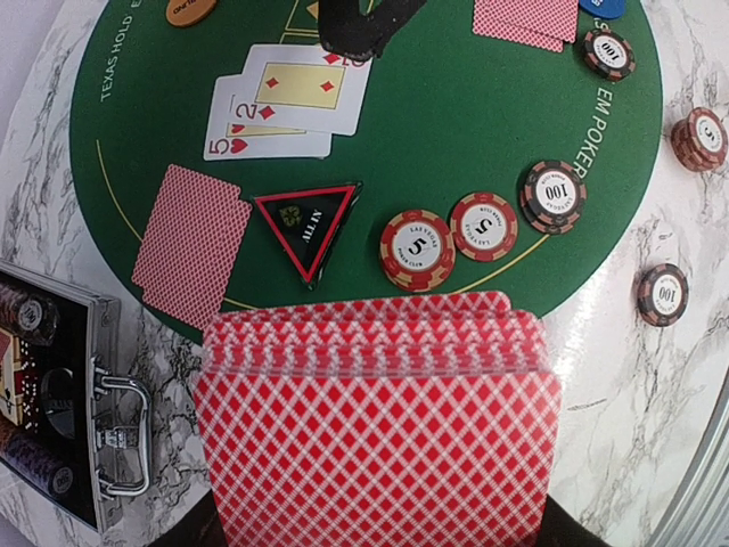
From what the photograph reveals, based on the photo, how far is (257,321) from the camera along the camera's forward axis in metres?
0.067

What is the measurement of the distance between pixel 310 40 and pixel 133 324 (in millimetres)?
236

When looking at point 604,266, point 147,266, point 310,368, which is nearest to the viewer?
point 310,368

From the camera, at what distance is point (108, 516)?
23.1 cm

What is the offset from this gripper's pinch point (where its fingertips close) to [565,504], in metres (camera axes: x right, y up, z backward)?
(0.135, -0.103, -0.122)

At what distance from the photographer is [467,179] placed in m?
0.215

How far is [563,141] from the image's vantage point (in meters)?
0.208

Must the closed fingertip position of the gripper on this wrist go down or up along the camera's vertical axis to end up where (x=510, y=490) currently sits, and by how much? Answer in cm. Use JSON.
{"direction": "up", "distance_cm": 1.7}

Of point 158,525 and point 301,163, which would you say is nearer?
point 301,163

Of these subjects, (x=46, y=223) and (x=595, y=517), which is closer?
(x=595, y=517)

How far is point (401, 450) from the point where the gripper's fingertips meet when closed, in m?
0.044

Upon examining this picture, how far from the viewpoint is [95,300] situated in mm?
218

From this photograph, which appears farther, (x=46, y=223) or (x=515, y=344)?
(x=46, y=223)

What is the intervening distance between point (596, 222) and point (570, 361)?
3.45 inches

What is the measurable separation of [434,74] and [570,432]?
0.245 m

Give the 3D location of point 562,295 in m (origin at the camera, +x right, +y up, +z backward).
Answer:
(0.114, -0.009, -0.212)

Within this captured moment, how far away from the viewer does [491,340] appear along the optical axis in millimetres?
61

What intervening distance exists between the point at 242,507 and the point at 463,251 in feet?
0.592

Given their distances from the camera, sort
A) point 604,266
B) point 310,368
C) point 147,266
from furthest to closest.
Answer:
point 147,266 → point 604,266 → point 310,368

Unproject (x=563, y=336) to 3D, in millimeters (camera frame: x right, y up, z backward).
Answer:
(117, -34, -214)

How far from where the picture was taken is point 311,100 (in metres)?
0.223

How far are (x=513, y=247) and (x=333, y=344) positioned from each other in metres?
0.178

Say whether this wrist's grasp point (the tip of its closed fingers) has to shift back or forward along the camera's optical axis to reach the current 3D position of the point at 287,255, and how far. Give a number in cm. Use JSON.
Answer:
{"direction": "forward", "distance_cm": 13.4}

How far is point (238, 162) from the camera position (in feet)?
0.753

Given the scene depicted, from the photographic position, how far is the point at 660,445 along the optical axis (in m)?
0.207

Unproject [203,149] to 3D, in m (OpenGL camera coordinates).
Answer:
(-0.113, 0.089, -0.232)
